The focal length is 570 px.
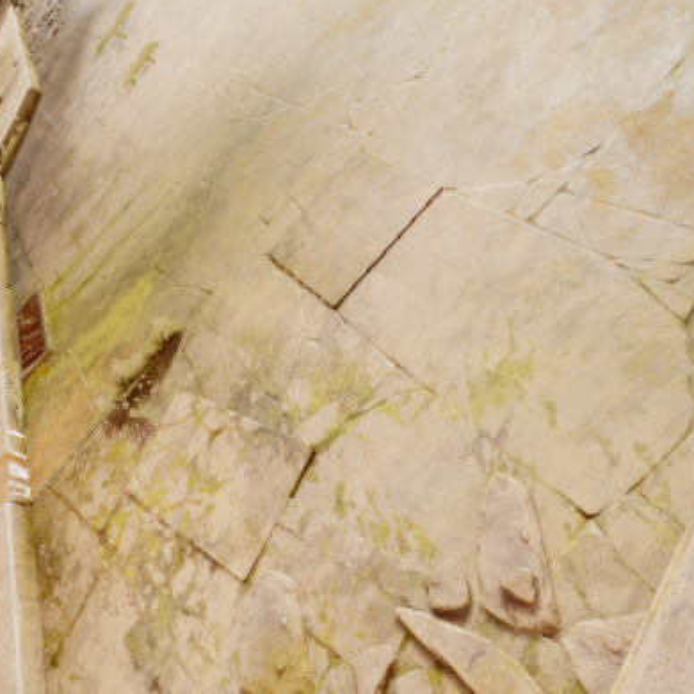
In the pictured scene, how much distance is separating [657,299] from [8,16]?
13.4 m

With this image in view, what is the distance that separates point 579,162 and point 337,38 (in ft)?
7.99

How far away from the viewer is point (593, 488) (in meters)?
2.15

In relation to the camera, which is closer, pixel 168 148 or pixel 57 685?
pixel 57 685

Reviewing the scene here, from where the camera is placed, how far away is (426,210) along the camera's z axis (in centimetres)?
324

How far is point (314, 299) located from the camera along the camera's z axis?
3.35 m

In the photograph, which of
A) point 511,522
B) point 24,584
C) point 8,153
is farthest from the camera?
point 8,153

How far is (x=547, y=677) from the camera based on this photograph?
1892mm

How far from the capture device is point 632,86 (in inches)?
117

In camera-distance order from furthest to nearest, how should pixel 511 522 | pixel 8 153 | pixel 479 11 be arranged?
pixel 8 153
pixel 479 11
pixel 511 522

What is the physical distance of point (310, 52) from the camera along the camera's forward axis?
4.65 metres

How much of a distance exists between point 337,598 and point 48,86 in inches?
347

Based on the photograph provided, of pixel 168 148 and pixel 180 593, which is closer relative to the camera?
pixel 180 593

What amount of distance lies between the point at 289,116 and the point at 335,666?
370 centimetres

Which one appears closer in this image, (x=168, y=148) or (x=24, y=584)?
(x=24, y=584)

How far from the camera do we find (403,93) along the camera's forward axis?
3815 mm

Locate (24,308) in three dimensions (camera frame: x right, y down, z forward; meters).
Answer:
(-3.22, -0.39, 5.34)

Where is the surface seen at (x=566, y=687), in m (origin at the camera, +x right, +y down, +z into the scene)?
(0.71, 1.12, 1.85)

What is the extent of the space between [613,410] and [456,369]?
647 millimetres

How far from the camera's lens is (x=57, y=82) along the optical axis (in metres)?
8.12

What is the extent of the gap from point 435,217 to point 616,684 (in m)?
2.58

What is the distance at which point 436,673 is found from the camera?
2045 mm

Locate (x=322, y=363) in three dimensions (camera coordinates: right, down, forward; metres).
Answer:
(-0.14, 0.10, 3.07)
